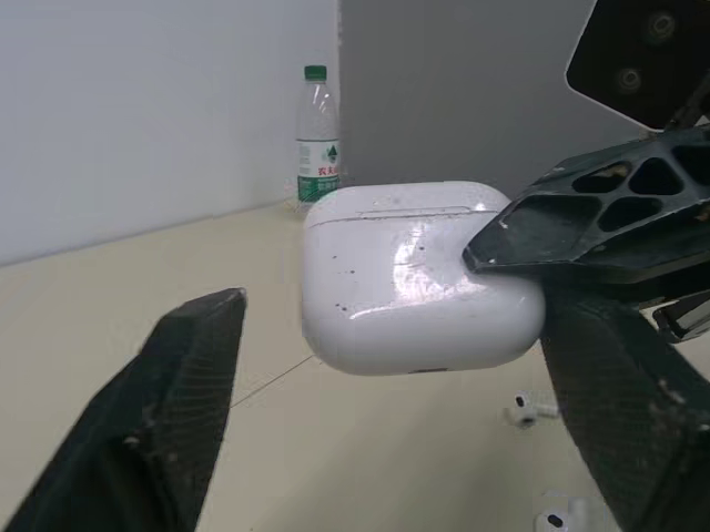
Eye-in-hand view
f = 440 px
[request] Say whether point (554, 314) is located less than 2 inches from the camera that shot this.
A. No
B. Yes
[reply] A. No
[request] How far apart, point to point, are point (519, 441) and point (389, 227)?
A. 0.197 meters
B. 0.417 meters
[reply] A. 0.197 meters
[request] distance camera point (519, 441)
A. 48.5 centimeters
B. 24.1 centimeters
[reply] B. 24.1 centimeters
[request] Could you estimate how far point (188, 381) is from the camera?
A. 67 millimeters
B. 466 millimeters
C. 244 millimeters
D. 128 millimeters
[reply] A. 67 millimeters
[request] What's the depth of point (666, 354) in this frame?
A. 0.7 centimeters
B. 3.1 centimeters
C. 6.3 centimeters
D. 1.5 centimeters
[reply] C. 6.3 centimeters
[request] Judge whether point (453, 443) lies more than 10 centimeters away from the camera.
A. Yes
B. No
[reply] A. Yes
